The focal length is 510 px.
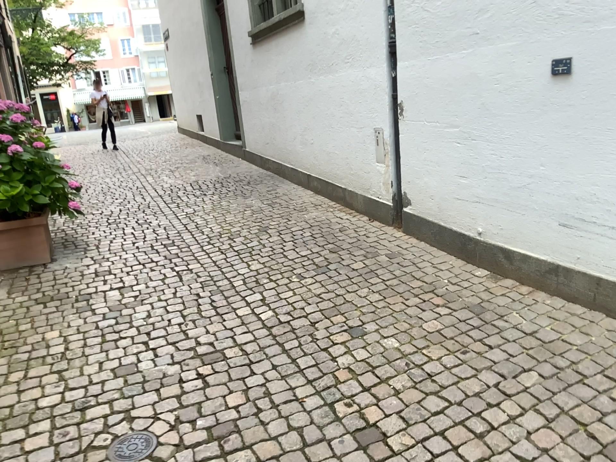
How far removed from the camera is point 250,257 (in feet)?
13.1

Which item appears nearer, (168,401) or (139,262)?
(168,401)

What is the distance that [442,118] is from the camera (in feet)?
11.1

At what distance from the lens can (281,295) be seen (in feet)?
10.7

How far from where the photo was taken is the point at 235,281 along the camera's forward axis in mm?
3578

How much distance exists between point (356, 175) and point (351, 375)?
2649mm

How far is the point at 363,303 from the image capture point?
9.96ft

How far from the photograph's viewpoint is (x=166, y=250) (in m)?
4.32

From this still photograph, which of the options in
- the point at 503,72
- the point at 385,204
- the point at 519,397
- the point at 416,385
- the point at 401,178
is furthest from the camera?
the point at 385,204

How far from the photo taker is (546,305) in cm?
272

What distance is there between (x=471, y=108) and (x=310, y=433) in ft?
6.99

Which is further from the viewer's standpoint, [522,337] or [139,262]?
[139,262]

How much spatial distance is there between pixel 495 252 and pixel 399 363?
3.79ft

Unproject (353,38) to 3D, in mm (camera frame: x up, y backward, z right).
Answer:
(1629, -4312, 431)

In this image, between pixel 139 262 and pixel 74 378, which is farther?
pixel 139 262

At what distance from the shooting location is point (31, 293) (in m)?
3.61

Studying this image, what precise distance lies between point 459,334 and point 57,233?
399 centimetres

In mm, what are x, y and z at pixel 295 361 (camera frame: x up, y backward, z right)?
(-648, -2547, -34)

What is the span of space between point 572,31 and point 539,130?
19.5 inches

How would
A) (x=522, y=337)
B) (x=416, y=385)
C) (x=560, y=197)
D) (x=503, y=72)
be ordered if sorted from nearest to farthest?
(x=416, y=385) < (x=522, y=337) < (x=560, y=197) < (x=503, y=72)

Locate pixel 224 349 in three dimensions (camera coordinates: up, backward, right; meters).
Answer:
(-0.63, -2.72, -0.42)

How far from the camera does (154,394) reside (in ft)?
7.71

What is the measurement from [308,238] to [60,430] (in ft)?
8.15
